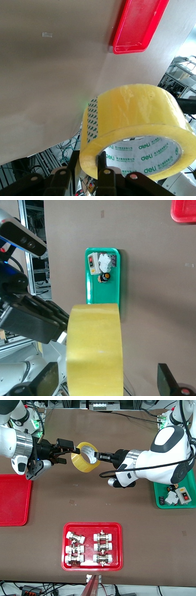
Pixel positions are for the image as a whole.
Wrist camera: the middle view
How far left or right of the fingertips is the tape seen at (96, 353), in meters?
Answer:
My estimate is 0.011 m left.
